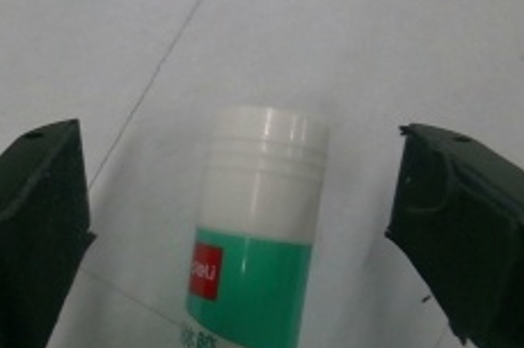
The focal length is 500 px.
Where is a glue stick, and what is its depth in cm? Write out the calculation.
Pixel: (243, 319)
Edge pixels: (188, 288), (303, 306)
Span in pixels = √((303 − 188)² + (306 − 288)²) = 116 px
True span ≈ 2.3 cm
Distance from the camera = focal length × true span / span in pixels = 500 × 2.3 / 116 = 9.9 cm
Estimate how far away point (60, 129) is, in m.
0.10
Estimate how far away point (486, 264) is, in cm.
7.9
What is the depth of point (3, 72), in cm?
12.2
